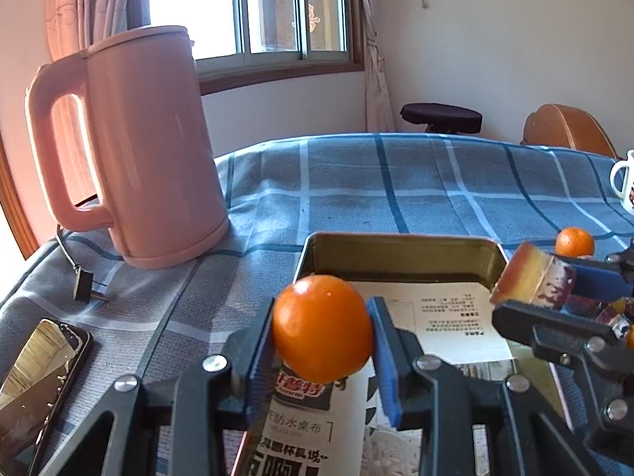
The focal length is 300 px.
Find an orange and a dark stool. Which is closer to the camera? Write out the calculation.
Orange: pixel (323, 338), depth ≈ 9.1 cm
Dark stool: pixel (442, 118), depth ≈ 182.5 cm
Comparison: 9.1 < 182.5
Answer: orange
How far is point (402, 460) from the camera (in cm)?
12.1
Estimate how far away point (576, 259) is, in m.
0.104
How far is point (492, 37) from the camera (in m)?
1.741
